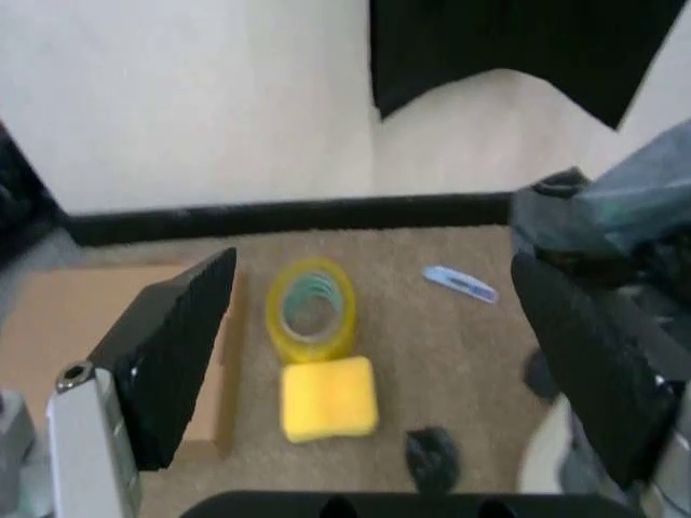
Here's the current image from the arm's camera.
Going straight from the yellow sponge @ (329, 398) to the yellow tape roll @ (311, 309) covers 11.1 centimetres.
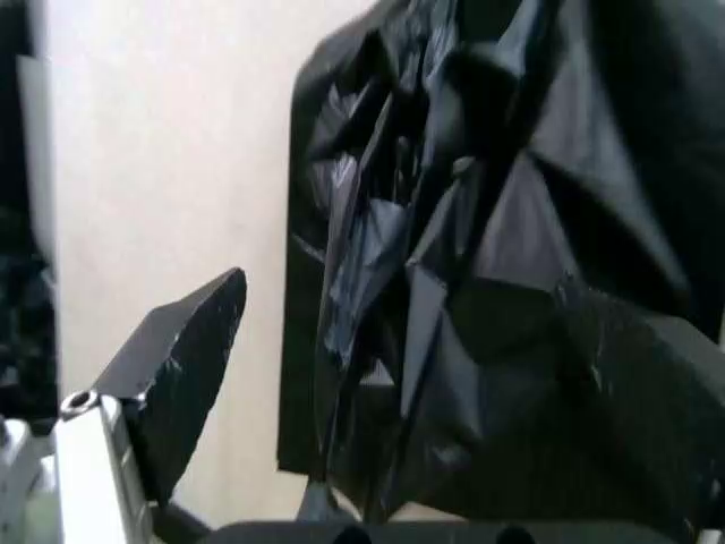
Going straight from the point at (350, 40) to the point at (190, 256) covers 30.4 centimetres.
